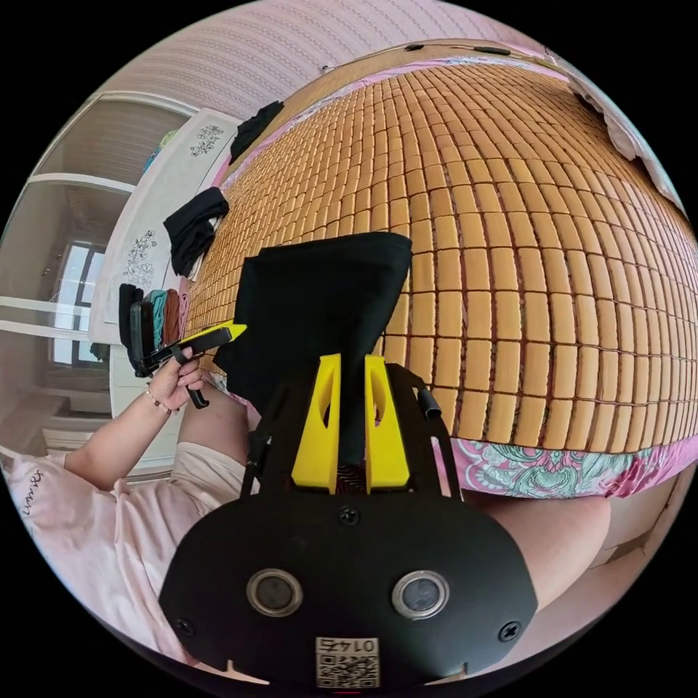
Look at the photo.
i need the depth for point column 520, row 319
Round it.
approximately 11 centimetres

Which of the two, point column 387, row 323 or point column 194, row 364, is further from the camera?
point column 194, row 364

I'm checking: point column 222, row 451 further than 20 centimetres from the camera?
yes

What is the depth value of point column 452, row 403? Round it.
approximately 14 centimetres

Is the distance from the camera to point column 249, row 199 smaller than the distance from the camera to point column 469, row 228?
no

